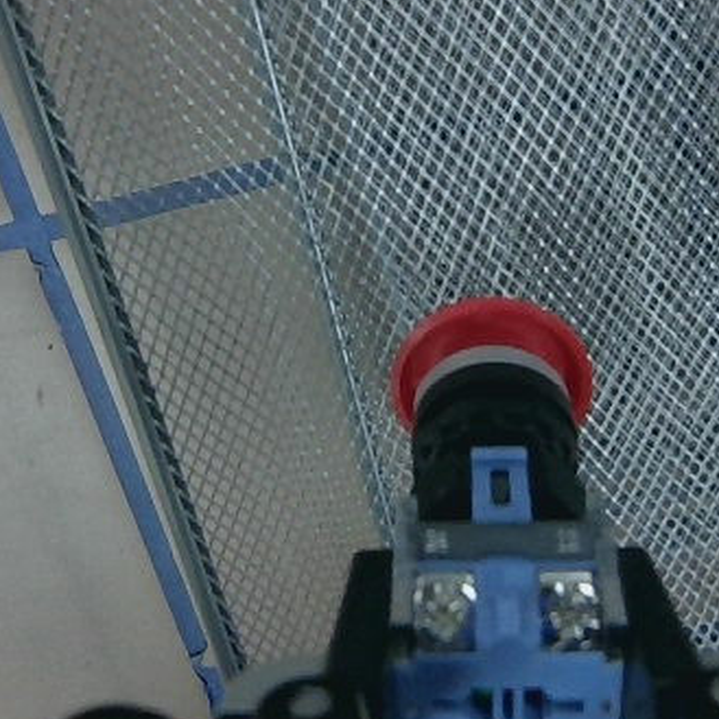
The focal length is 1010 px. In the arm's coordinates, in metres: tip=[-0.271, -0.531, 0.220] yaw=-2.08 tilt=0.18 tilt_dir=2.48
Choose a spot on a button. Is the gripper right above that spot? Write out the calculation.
Button: pixel (488, 379)
Spot straight below the gripper: (470, 246)
Offset right in the image ~ -0.001 m
Offset up in the image ~ 0.026 m, after correcting for the viewing angle (in raw pixels, the point is below the landing spot)
Image right, in the arm's axes = (cos(yaw), sin(yaw)) = (cos(-2.08), sin(-2.08)) = (-0.487, -0.873)
Image up, in the arm's axes = (-sin(yaw), cos(yaw)) = (0.873, -0.487)
Move = offset right * image right + offset up * image up = -0.001 * (-0.487, -0.873) + 0.026 * (0.873, -0.487) = (0.023, -0.012) m
New position = tip + move = (-0.271, -0.531) + (0.023, -0.012) = (-0.248, -0.543) m
Length of the move = sqrt(0.023**2 + (-0.012)**2) = 0.026 m
Lined up (within 0.02 m)? 0.026 >= 0.02, so no
